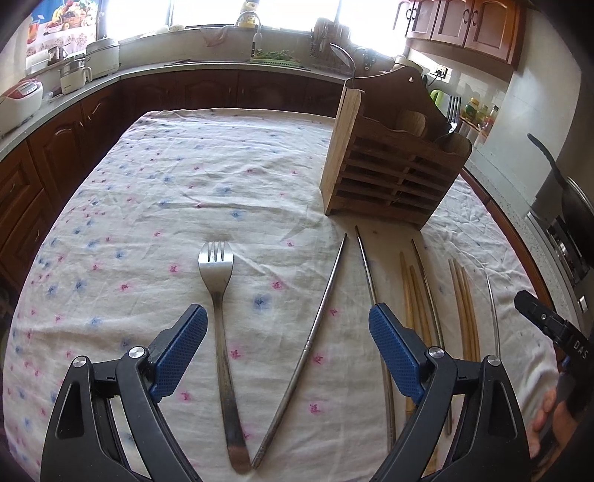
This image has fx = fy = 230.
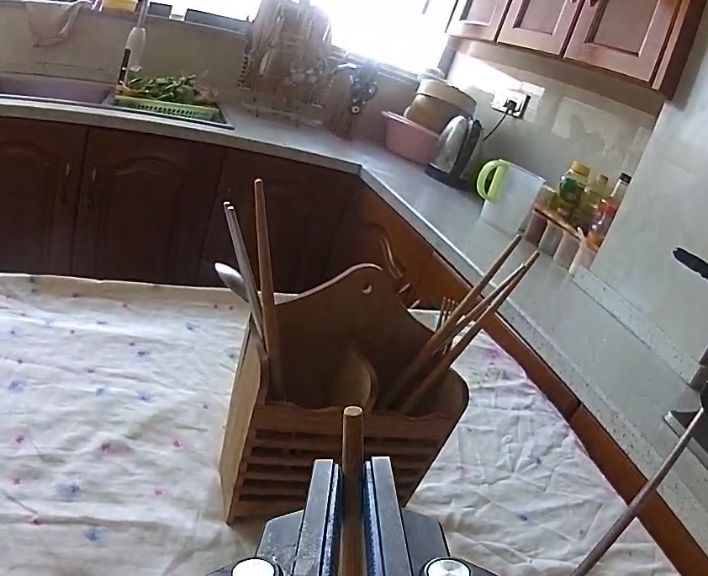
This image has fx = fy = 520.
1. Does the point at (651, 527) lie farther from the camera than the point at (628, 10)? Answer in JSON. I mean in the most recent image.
{"estimate": false}
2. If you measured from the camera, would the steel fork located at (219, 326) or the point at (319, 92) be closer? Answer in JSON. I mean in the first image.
{"estimate": "steel fork located at (219, 326)"}
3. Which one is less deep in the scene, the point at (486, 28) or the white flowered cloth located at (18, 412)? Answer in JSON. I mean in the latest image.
{"estimate": "white flowered cloth located at (18, 412)"}
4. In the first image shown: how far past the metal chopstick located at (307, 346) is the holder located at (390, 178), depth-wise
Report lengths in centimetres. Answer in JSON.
{"estimate_cm": 6.3}
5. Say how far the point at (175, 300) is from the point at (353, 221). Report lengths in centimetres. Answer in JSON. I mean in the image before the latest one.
{"estimate_cm": 19.7}
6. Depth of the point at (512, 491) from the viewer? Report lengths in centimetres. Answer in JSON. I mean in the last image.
{"estimate_cm": 47.0}
